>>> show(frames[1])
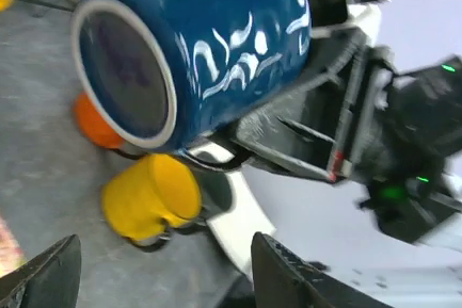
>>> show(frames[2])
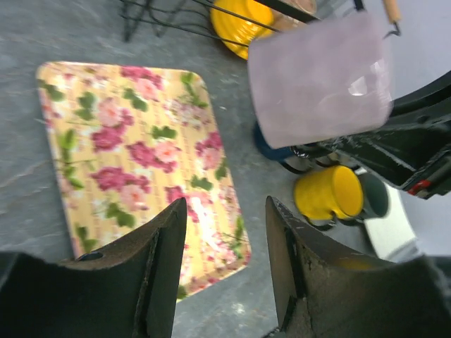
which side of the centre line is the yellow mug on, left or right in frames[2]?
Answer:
right
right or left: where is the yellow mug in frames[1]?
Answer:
left
